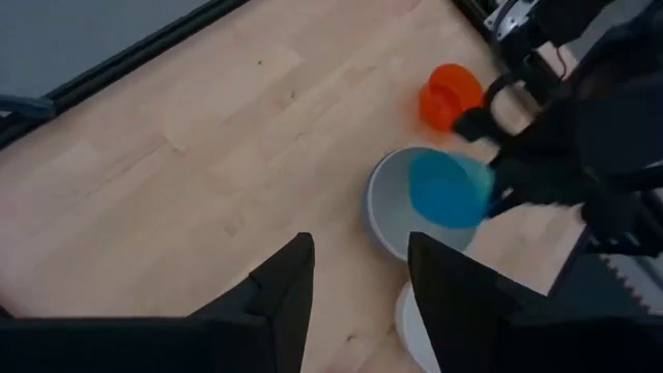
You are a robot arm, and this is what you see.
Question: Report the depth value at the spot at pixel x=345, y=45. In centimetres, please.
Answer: 57.5

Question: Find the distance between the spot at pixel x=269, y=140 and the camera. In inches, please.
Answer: 19.5

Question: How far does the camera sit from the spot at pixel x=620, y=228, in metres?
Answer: 0.315

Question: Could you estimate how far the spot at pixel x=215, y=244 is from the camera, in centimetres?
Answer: 44.3

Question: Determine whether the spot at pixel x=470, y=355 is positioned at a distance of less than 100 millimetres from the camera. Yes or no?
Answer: Yes.

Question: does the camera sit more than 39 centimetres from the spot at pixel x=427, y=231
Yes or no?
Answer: Yes.

